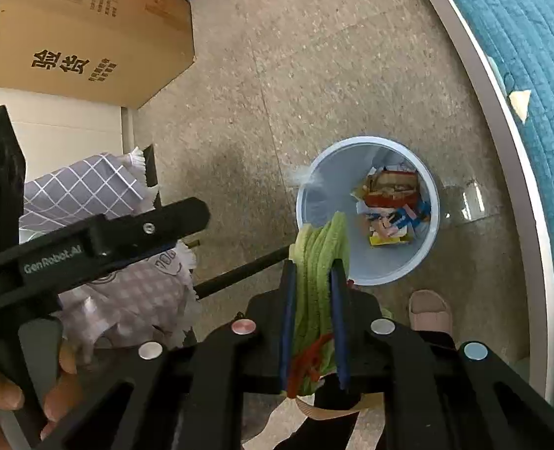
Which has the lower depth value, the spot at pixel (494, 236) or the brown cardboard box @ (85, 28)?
the spot at pixel (494, 236)

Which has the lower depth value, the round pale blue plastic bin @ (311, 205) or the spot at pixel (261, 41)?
the round pale blue plastic bin @ (311, 205)

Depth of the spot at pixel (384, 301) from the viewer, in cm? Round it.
73 centimeters

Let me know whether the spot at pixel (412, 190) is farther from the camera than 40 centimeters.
yes

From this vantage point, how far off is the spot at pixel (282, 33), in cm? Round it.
82 centimeters

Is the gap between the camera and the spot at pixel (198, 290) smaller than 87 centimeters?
yes

